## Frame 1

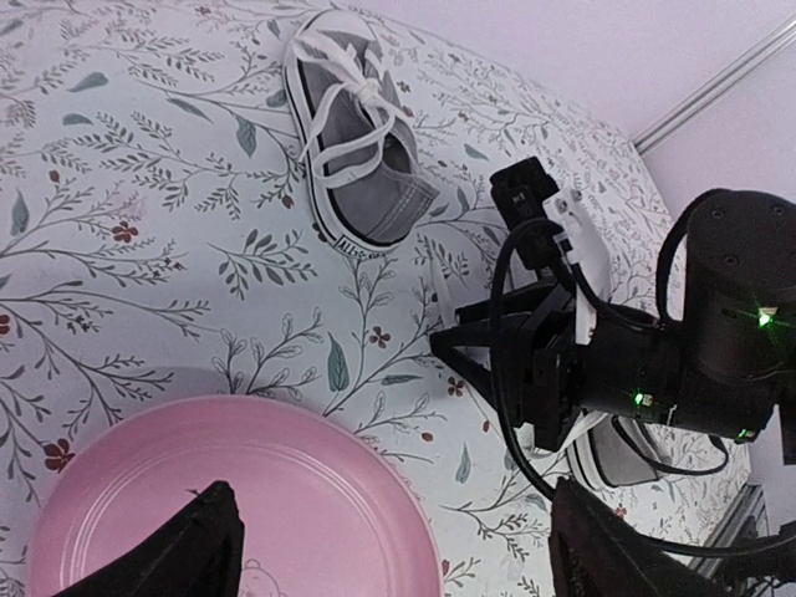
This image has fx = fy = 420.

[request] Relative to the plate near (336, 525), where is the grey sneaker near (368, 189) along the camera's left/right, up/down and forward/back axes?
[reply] 0.6 inches to the right, 7.2 inches up, 2.2 inches forward
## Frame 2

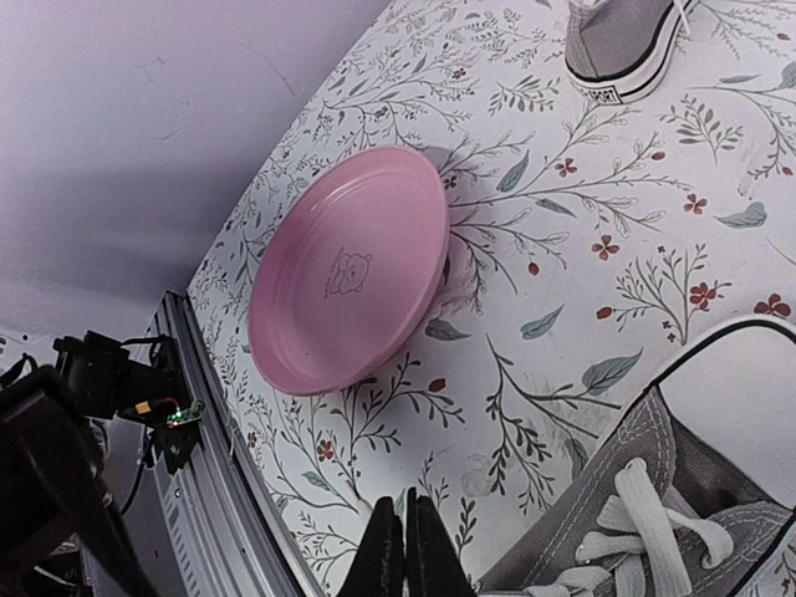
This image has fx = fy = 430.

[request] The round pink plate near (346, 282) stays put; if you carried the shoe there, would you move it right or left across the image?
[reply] left
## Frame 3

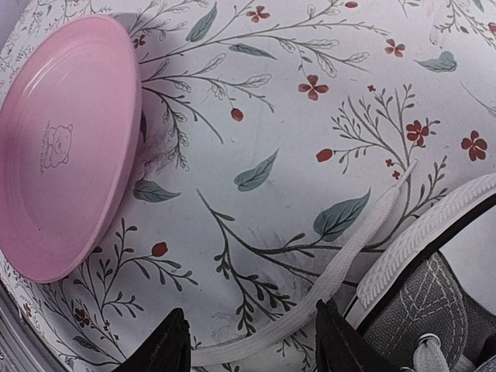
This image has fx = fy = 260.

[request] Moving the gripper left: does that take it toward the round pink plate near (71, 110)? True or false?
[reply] true
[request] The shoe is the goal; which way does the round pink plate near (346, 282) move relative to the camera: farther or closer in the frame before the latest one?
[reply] closer
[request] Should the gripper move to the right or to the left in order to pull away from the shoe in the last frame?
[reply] left
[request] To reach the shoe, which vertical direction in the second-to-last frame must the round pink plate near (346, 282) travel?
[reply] up
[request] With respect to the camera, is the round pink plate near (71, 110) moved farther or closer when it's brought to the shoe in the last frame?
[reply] closer
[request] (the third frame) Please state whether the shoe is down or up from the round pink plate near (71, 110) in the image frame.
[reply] down
